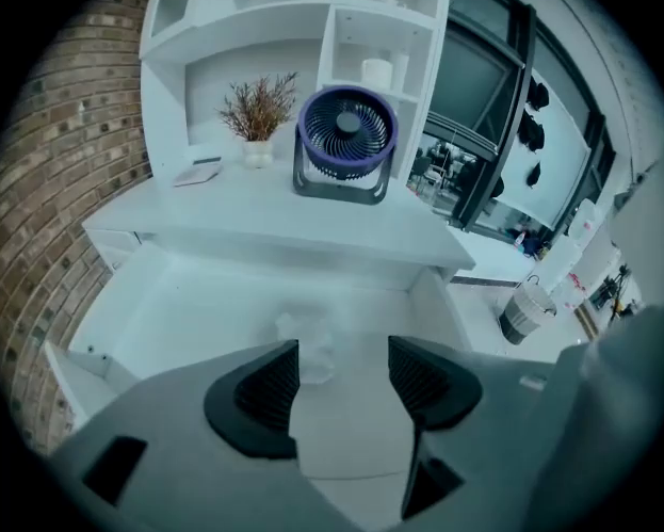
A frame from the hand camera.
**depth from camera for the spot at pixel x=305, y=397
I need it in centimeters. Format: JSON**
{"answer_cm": 16.4}

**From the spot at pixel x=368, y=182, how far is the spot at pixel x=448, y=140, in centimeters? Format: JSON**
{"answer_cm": 95.6}

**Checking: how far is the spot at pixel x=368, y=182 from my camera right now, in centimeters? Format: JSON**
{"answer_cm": 38.6}

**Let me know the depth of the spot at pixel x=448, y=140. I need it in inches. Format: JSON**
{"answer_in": 29.0}

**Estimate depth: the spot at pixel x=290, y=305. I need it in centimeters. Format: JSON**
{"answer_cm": 24.5}

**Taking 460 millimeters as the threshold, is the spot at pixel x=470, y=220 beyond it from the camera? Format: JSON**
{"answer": true}

